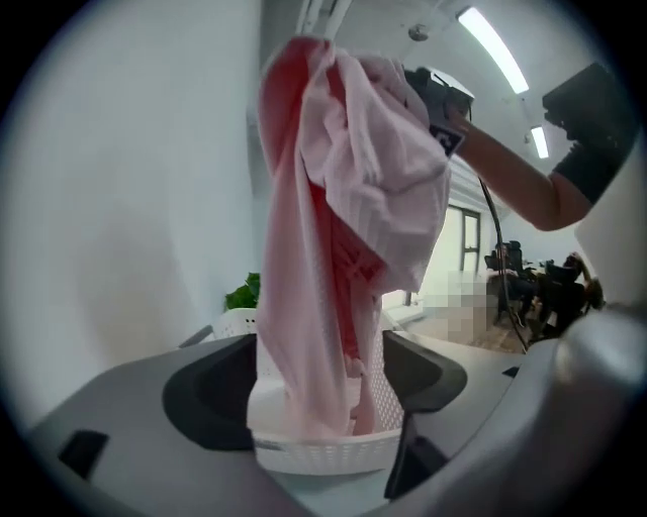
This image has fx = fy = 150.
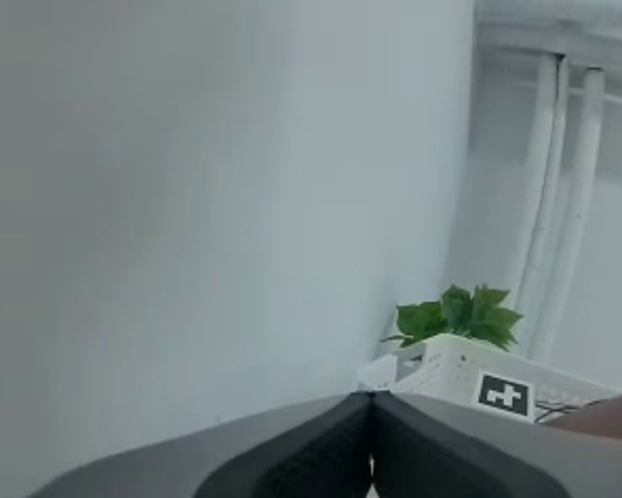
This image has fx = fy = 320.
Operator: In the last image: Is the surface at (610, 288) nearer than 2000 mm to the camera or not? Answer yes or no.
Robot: Yes.
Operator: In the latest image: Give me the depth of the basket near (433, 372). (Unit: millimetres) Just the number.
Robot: 455
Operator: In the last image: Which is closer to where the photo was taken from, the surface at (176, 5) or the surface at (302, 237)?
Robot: surface at (176, 5)
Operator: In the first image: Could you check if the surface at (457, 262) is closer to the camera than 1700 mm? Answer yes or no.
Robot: No.
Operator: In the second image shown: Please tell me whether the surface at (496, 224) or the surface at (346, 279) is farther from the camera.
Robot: surface at (496, 224)
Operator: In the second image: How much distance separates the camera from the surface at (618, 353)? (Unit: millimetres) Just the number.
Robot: 972
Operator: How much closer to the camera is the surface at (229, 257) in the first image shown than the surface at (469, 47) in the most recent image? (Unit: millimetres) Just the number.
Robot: 312
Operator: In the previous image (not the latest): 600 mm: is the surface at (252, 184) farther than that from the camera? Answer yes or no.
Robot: Yes.
